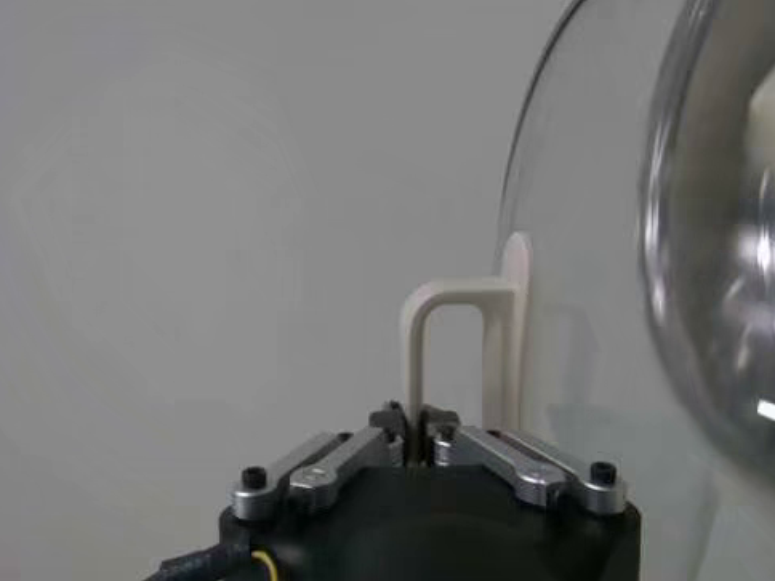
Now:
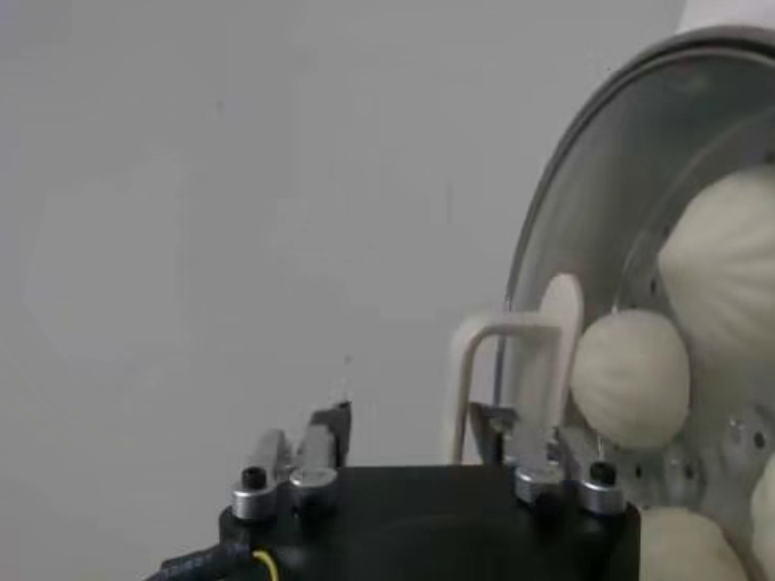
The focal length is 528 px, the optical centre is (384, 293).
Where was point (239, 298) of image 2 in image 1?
[334, 124]
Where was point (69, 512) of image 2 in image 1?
[146, 349]
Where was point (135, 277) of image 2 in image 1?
[227, 95]
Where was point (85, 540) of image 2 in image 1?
[160, 379]
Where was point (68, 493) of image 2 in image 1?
[146, 328]
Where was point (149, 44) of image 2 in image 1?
out of view
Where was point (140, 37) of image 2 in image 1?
out of view
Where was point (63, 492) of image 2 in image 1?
[141, 326]
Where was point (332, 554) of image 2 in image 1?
on the gripper
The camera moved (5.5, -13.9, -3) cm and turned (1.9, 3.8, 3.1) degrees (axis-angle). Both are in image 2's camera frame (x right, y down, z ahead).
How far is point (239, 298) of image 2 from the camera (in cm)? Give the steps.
Same point in image 1: (334, 124)
Lens distortion: small
Without the rotation = (334, 124) rotated by (-1.9, -3.8, -3.1) degrees = (290, 146)
Disparity in y = 146 − 298 = -152 px
Pixels from centre = 146 − 293 = -147 px
Depth = (focal length × move down − pixels from centre × move ahead) / disparity = (528 × (-13.9) − (-147) × (-3)) / (-152) = (-7339.2 − 441) / (-152) = -7780.2 / (-152) = 51.2 cm
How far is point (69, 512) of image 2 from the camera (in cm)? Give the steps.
Same point in image 1: (146, 349)
Lens distortion: small
Without the rotation = (146, 349) rotated by (-1.9, -3.8, -3.1) degrees = (105, 383)
Disparity in y = 383 − 512 = -129 px
Pixels from centre = 383 − 293 = 90 px
Depth = (focal length × move down − pixels from centre × move ahead) / disparity = (528 × (-13.9) − 90 × (-3)) / (-129) = (-7339.2 − (-270)) / (-129) = -7069.2 / (-129) = 54.8 cm
